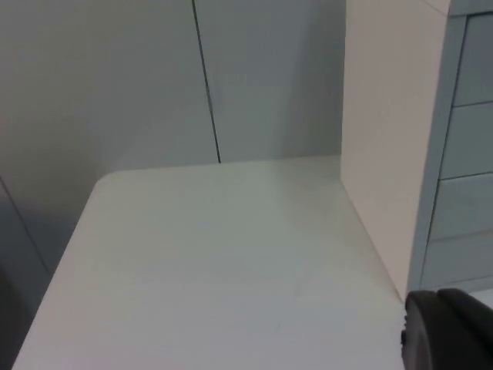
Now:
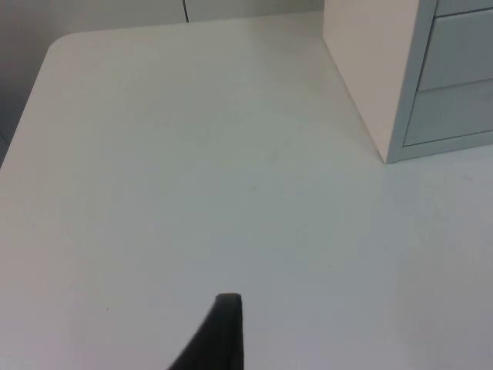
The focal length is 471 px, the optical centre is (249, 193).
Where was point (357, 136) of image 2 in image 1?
[375, 275]
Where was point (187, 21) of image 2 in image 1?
[219, 162]
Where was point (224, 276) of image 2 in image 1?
out of view
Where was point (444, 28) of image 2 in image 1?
[449, 189]
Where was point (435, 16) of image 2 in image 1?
[440, 179]
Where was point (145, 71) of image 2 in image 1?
[179, 206]
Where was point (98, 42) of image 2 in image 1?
[139, 179]
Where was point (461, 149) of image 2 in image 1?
[476, 291]
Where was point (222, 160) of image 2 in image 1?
[247, 294]
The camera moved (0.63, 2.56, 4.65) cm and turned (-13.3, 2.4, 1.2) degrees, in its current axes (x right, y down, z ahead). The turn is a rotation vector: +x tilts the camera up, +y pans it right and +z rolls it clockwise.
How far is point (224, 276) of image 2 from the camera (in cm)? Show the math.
In image 1: out of view, so can't triangulate
Depth ≈ 44.7 cm
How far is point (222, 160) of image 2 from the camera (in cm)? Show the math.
In image 1: (247, 294)
Lens distortion: small
Corrected for the turn = (247, 294) rotated by (13.3, -2.4, -1.2) degrees = (228, 183)
Disparity in y = 183 − 160 = 23 px
Pixels from centre = 183 − 193 = -10 px
Depth = (focal length × move down − pixels from centre × move ahead) / disparity = (471 × 2.56 − (-10) × 4.65) / 23 = (1205.76 − (-46.5)) / 23 = 1252.26 / 23 = 54.4 cm
